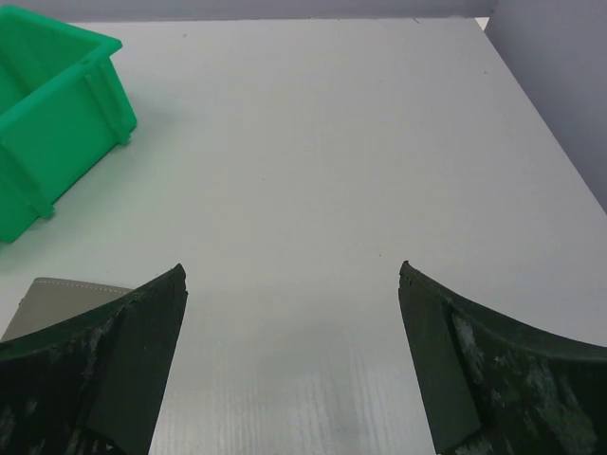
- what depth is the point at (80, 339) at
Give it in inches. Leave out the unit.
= 3.2
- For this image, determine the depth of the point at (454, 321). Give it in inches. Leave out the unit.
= 3.7
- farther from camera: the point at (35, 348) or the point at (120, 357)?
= point at (120, 357)
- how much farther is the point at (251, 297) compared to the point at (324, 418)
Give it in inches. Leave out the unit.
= 1.6
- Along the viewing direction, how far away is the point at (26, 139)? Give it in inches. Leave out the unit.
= 9.6
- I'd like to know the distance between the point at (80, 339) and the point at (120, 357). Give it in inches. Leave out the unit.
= 0.7
